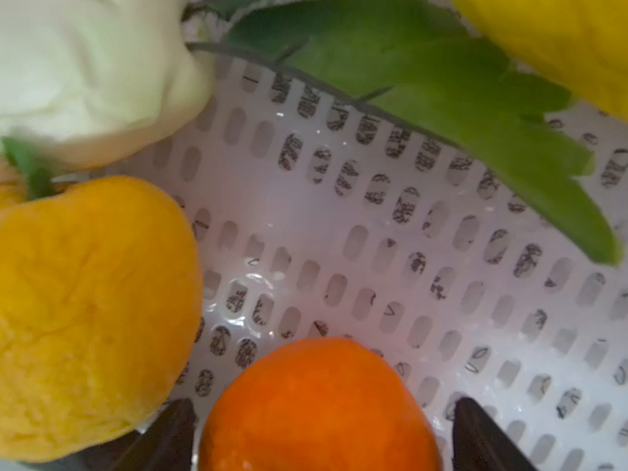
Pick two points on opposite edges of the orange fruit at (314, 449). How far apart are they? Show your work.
Real span ≈ 5.5 cm
Opposite edges: (200, 449), (437, 449)
Apparent span = 437 - 200 = 237 px
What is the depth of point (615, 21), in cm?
6.5
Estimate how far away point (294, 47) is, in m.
0.09
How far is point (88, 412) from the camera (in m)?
0.08
